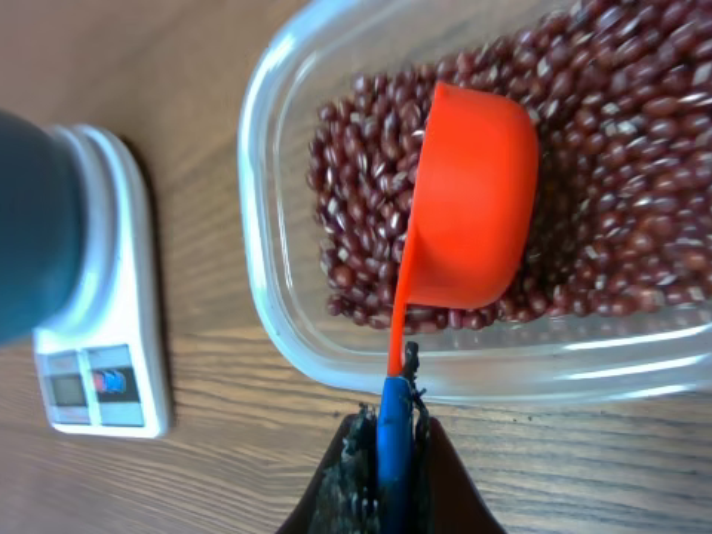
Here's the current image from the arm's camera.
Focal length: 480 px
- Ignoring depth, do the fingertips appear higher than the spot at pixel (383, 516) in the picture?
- Yes.
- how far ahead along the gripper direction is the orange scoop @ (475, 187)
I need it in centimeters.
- In the pointing direction, the distance still to close between the jaws and the orange scoop @ (475, 187) is 4.5 cm.
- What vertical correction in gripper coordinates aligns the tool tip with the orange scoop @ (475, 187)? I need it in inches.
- The up/down offset of the orange scoop @ (475, 187) from the tool axis, in the gripper frame, is 1.5 in up.
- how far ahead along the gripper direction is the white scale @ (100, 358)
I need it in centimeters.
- In the pointing direction, the distance still to close between the jaws and the white scale @ (100, 358) is 19.8 cm.
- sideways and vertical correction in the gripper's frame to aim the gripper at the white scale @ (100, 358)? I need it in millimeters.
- The sideways and vertical offset from the gripper's axis to the white scale @ (100, 358) is 211 mm to the left and 123 mm down.
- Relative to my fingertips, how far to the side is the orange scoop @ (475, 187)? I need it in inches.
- Taken left-right from the claw, the orange scoop @ (475, 187) is located 0.7 in to the right.
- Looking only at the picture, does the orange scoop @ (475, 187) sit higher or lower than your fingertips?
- The orange scoop @ (475, 187) is higher in the picture.
